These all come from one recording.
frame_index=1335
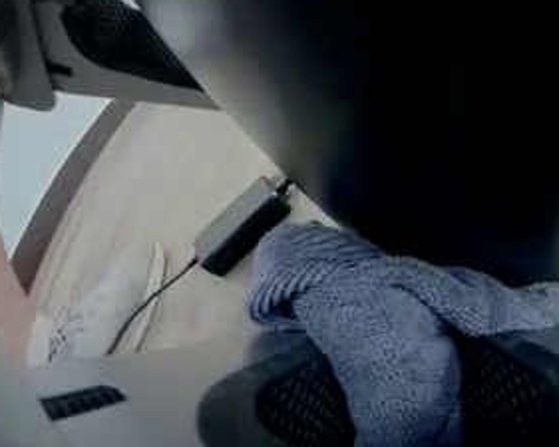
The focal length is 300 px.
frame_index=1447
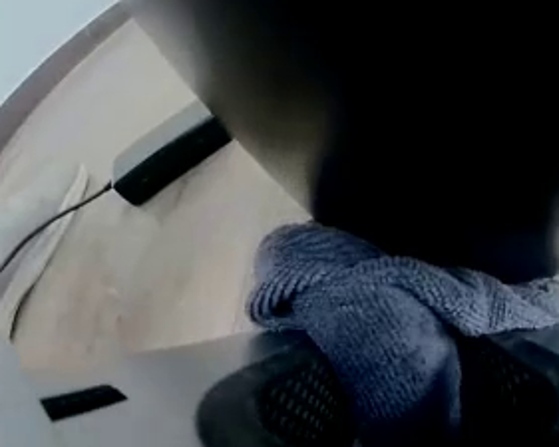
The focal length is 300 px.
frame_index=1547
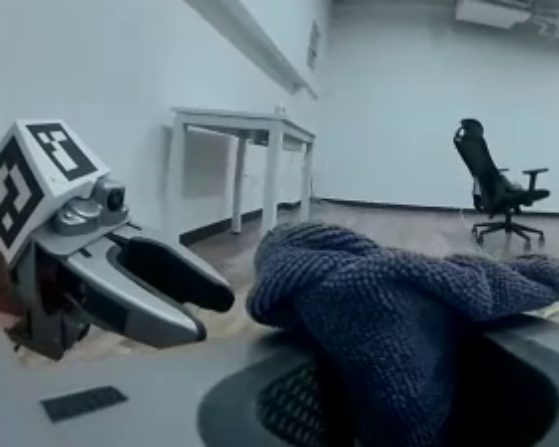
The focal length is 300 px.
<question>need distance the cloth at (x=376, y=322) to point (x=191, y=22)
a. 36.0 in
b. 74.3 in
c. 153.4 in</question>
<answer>b</answer>
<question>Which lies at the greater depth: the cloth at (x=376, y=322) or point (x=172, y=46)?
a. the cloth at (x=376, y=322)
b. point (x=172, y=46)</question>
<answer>b</answer>
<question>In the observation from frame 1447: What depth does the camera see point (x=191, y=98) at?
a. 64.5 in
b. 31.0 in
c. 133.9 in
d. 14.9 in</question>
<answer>d</answer>
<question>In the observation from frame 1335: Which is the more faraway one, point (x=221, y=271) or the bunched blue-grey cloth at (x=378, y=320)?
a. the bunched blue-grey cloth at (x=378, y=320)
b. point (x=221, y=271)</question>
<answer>b</answer>
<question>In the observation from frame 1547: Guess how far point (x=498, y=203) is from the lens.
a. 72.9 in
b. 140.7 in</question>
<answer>a</answer>
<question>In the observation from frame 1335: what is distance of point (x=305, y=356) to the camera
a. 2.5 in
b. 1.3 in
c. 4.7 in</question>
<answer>a</answer>
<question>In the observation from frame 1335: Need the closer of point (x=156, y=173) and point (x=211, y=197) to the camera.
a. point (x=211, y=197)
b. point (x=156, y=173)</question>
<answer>a</answer>
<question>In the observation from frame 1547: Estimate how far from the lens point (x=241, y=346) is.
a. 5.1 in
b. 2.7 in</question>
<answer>b</answer>
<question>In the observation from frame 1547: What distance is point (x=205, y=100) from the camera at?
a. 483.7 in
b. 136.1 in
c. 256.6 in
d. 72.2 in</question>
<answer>d</answer>
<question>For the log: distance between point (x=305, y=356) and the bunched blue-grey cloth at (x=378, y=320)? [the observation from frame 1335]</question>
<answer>0.7 in</answer>
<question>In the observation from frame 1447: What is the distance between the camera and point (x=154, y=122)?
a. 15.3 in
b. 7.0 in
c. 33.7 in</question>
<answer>a</answer>
